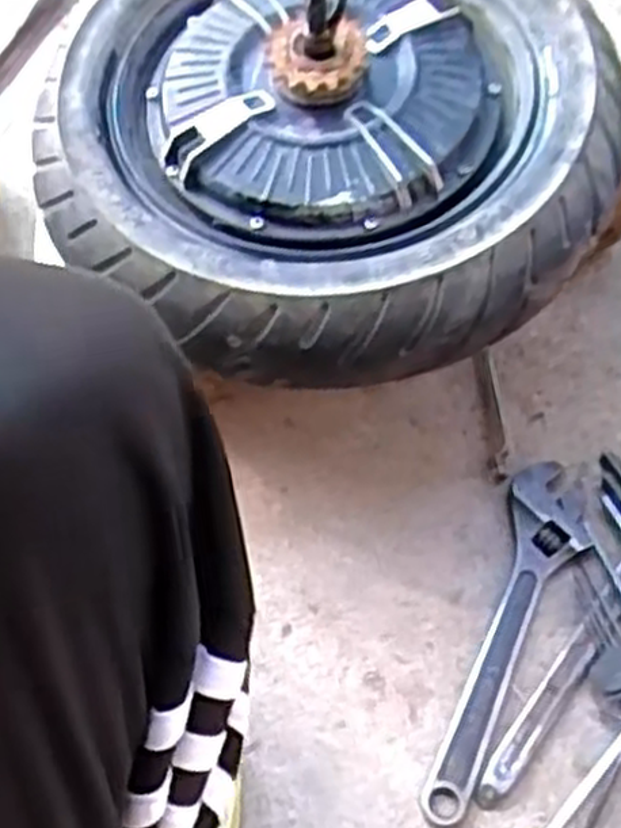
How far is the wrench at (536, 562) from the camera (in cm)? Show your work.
Edge pixels: (562, 464), (458, 826)
Physical size parallel to the image plane ≈ 23.9 cm
Size in pixels = sqrt((562 - 458)^2 + (826 - 464)^2) = 377 px
Focal length ≈ 1020 px
Depth = focal length * physical size / size in pixels = 1020 * 23.9 / 377 = 64.7 cm
